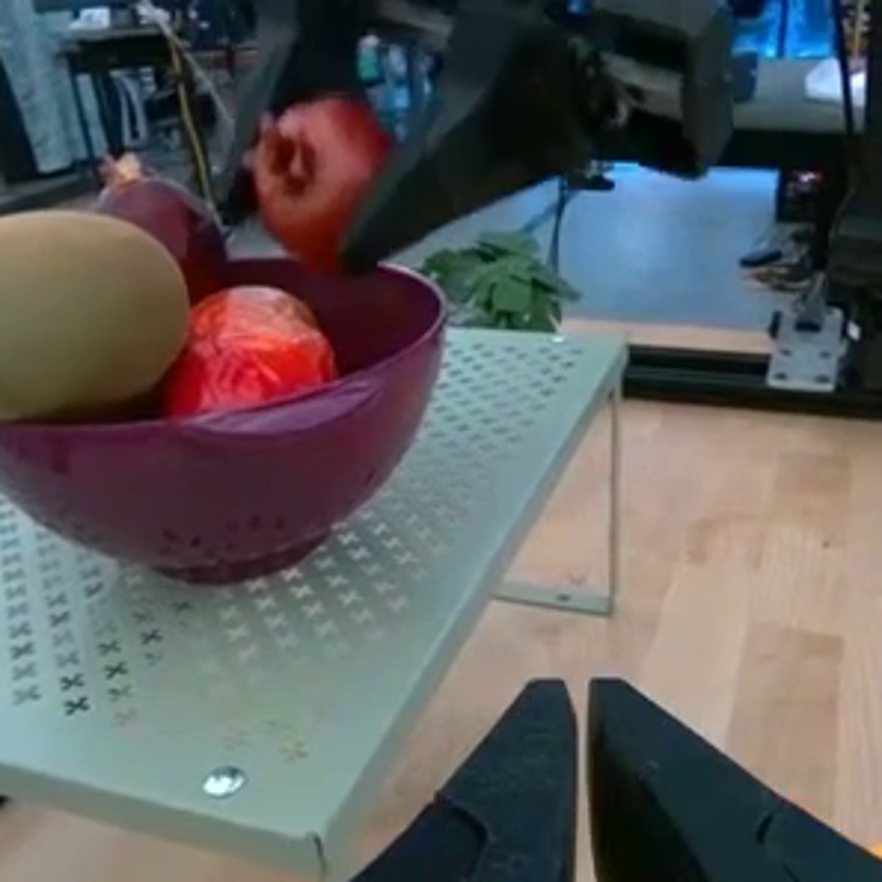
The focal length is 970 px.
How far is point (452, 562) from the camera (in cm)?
29.6
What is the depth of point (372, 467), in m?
0.273
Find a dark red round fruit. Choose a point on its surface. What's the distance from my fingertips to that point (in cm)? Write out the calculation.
Where the fingertips would meet: pixel (569, 712), depth ≈ 11.0 cm
Dark red round fruit: pixel (316, 173), depth ≈ 24.6 cm
Forward = object depth − fingertip depth = 24.6 − 11.0 = 13.6 cm
Right of the fingertips ≈ -5.2 cm
Down from the fingertips ≈ -11.4 cm
Total distance = √(forward² + right² + down²) = √(13.6² + (-5.2)² + (-11.4)²) = 18.5 cm
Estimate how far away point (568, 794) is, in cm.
7.7
